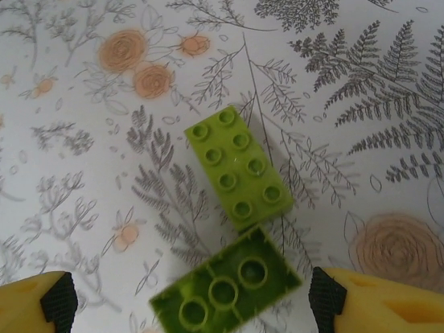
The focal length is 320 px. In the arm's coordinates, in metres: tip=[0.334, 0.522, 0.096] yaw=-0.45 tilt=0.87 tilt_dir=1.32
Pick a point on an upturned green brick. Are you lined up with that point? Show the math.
Upturned green brick: pixel (225, 298)
Spot straight below the gripper: (219, 289)
Error right in the image: about 0.002 m
Error up in the image: about -0.004 m
Image right, in the arm's axes = (cos(yaw), sin(yaw)) = (cos(-0.45), sin(-0.45)) = (0.900, -0.435)
Image up, in the arm's axes = (-sin(yaw), cos(yaw)) = (0.435, 0.900)
Move = error right * image right + error up * image up = 0.002 * (0.900, -0.435) + (-0.004) * (0.435, 0.900) = (0.000, -0.004) m
Goal = tip + move = (0.334, 0.522) + (0.000, -0.004) = (0.334, 0.518) m
Length of the move = sqrt(0.000^2 + (-0.004)^2) = 0.004 m
Lined up (within 0.02 m)? 0.004 < 0.02, so yes
